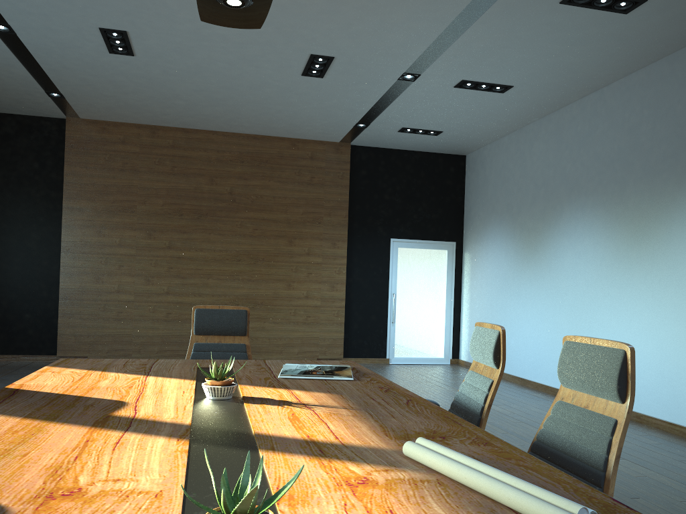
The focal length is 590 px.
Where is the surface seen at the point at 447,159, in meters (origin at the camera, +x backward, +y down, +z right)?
(-10.45, -2.20, 1.85)

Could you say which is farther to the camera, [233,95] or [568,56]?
[233,95]

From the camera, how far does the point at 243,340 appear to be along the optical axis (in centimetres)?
417

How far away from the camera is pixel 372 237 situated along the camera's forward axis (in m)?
10.1

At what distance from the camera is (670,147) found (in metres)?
5.84

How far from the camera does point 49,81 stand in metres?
7.37

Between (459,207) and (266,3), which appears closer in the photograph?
(266,3)

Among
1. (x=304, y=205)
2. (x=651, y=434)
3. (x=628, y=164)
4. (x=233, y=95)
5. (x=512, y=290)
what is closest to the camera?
(x=651, y=434)

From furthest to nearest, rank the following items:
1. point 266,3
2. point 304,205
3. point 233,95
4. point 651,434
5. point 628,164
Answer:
point 304,205
point 233,95
point 628,164
point 651,434
point 266,3

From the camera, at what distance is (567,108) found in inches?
299

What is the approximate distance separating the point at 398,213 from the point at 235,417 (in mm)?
8397

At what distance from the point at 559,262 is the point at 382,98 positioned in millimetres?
3086

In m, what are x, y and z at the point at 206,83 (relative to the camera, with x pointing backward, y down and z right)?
(-7.25, -2.45, -1.67)

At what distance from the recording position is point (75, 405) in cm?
222

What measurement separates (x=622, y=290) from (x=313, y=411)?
5.26 meters

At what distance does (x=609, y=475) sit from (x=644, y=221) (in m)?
4.95

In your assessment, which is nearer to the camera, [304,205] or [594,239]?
[594,239]

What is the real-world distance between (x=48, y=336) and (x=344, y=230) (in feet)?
16.0

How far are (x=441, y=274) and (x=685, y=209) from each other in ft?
16.7

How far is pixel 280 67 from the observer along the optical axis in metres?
6.61

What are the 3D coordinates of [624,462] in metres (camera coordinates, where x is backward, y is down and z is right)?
(-4.60, 1.38, 2.18)

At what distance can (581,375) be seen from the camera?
7.21 feet

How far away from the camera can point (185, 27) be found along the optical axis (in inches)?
223
